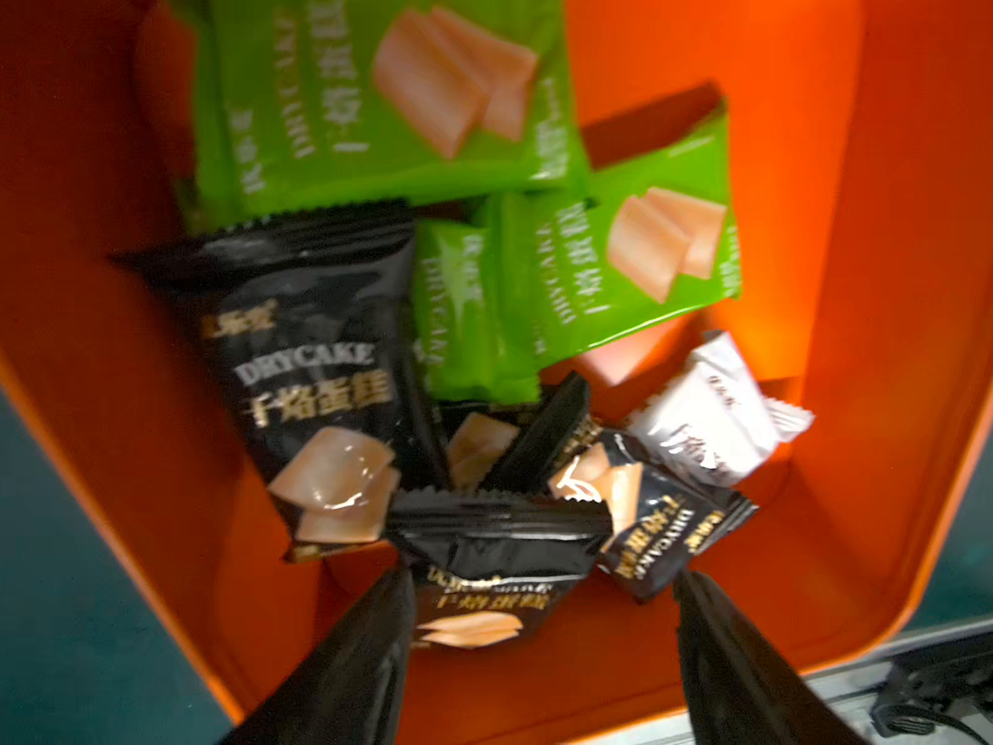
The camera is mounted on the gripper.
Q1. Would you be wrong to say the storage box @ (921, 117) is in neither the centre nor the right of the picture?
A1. yes

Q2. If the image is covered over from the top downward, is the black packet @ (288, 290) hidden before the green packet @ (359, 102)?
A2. no

